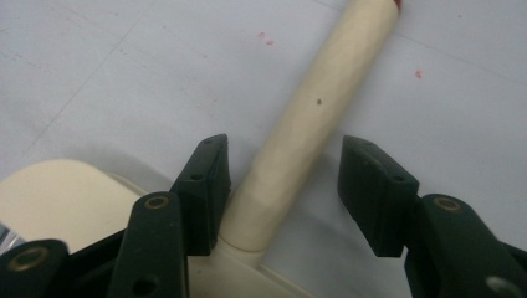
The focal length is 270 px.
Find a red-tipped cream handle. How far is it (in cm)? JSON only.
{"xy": [266, 193], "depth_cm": 10.1}
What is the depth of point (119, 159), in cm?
11.7
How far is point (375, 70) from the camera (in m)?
0.128
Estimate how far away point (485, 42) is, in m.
0.132
